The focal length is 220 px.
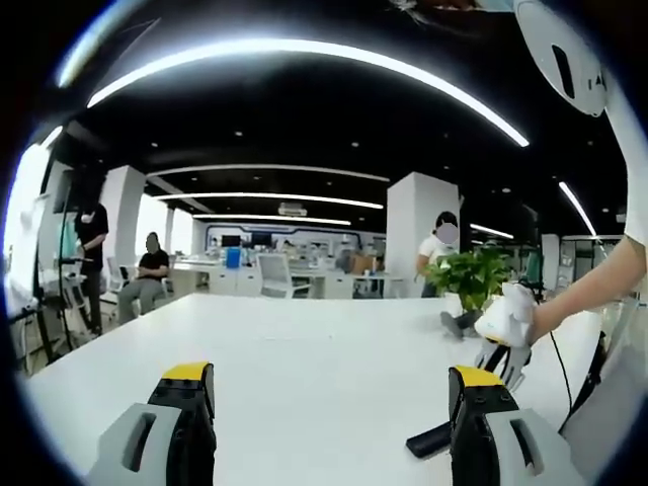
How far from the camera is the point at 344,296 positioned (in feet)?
9.114

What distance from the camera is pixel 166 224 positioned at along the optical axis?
368.1cm

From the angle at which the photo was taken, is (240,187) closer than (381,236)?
Yes

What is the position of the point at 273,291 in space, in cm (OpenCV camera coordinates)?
(-62.8, 31.5, 212.3)

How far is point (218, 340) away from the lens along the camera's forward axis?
0.493m

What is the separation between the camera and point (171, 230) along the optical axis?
3873mm

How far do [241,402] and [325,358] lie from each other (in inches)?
9.50

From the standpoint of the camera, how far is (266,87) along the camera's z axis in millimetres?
1501

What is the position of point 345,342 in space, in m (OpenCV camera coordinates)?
(0.030, 0.237, 0.585)

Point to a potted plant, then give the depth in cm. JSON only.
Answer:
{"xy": [472, 286], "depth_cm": 63.3}

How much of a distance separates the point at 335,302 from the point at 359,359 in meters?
0.654

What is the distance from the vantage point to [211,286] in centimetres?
231.5

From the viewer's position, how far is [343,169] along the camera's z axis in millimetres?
3156

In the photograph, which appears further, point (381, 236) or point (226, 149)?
point (381, 236)

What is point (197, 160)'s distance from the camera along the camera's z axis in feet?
8.116

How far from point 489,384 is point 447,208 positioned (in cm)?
350.1

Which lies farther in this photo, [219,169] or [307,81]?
[219,169]

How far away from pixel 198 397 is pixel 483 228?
182.73 inches
